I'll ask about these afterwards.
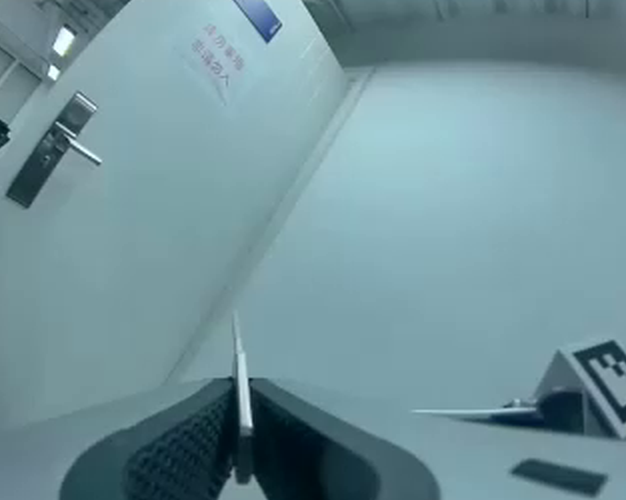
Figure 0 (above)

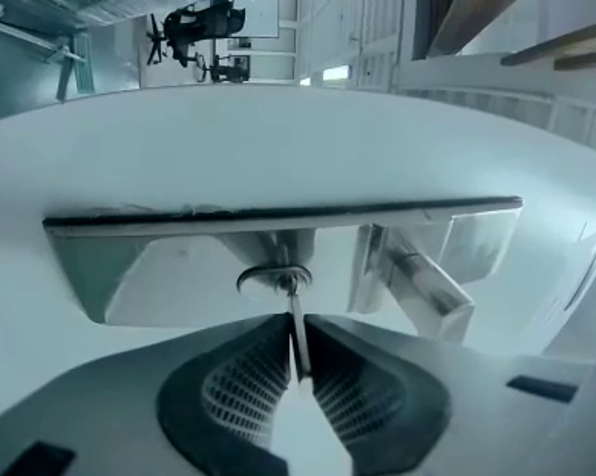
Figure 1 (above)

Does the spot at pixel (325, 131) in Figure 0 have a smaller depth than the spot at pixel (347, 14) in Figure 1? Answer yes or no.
Yes.
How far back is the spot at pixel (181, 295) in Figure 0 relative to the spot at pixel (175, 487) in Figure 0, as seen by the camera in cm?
About 95.1 cm.
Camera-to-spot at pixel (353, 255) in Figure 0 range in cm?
About 102.6 cm.
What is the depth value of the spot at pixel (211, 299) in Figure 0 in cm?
About 112.4 cm.
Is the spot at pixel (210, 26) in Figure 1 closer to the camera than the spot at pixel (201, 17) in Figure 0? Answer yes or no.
No.
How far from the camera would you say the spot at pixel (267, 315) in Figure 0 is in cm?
About 105.0 cm.
